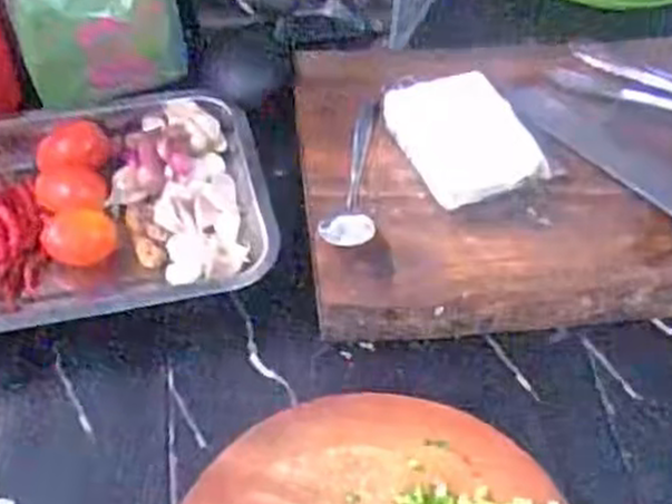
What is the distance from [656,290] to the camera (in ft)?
2.02

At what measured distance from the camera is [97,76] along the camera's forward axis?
0.71m

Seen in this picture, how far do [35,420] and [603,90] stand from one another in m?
0.51

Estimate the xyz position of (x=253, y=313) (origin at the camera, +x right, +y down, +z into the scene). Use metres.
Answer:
(-0.058, 0.043, 0.600)

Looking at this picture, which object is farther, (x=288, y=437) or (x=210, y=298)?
(x=210, y=298)

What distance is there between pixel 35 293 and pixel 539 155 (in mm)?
387

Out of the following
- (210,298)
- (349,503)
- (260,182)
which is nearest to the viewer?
(349,503)

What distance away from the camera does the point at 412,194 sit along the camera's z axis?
0.66 meters

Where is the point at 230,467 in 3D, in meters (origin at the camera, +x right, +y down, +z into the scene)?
(-0.064, 0.130, 0.518)

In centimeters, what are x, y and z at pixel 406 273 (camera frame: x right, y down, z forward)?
(5.0, 1.6, 61.3)

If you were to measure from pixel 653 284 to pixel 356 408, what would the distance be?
23.9 centimetres

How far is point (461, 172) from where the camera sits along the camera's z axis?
0.66 m

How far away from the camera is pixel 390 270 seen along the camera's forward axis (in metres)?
0.61

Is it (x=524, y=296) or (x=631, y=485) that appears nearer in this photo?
(x=631, y=485)

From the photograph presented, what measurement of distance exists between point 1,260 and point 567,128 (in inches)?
17.87

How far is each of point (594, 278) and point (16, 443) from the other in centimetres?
40.8

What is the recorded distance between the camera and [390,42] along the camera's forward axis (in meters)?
0.78

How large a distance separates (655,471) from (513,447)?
0.10 meters

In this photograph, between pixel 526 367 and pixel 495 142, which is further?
pixel 495 142

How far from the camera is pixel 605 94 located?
2.335 ft

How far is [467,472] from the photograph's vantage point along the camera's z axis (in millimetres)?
535

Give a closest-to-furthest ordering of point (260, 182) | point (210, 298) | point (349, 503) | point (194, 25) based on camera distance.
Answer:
point (349, 503) < point (210, 298) < point (260, 182) < point (194, 25)

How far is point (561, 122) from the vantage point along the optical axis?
2.337ft
